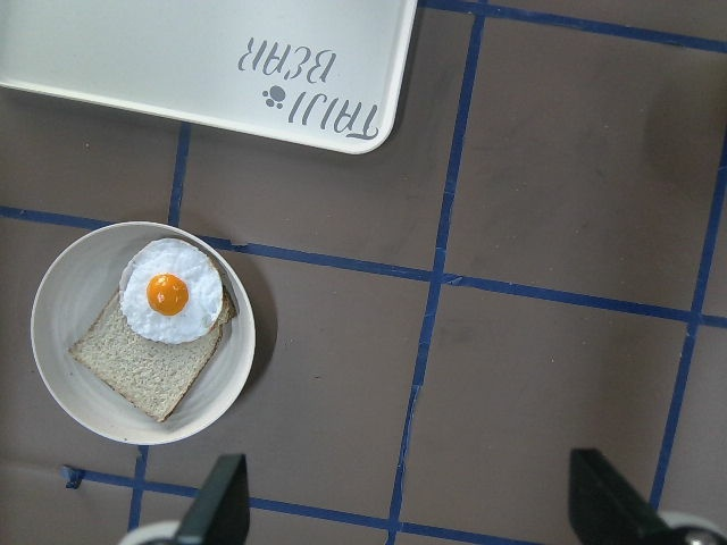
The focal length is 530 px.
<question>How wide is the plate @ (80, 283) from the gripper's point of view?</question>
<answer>19.7 cm</answer>
